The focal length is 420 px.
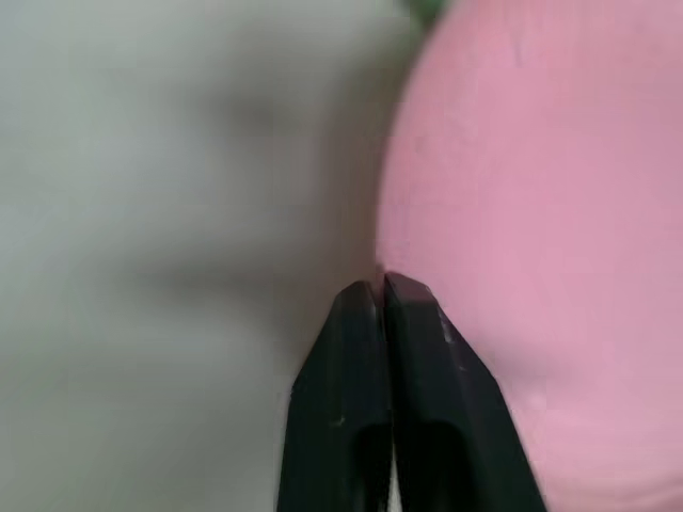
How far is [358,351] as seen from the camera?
0.220 ft

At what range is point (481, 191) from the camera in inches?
4.75

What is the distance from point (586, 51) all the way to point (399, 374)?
0.13m

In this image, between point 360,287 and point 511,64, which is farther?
point 511,64

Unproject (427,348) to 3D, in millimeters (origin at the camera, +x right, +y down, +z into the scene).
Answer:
(15, 15, 68)

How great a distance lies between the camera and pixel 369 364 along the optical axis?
0.07 meters

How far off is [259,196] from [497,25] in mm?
88

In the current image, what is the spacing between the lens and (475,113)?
0.398ft

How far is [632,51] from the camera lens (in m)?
0.14

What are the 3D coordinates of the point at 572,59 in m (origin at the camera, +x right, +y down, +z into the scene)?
(0.077, -0.064, 0.135)

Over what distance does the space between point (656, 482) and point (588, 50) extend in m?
0.14

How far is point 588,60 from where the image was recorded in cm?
13.7

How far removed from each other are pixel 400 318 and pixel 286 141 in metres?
0.09

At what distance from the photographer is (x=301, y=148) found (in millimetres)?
146

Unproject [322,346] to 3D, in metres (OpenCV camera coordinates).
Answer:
(-0.002, 0.015, 0.071)

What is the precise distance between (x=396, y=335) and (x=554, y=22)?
0.12m

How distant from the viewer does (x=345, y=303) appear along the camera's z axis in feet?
0.26

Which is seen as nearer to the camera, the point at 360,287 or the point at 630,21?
the point at 360,287

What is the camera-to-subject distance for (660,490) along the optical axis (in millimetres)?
133
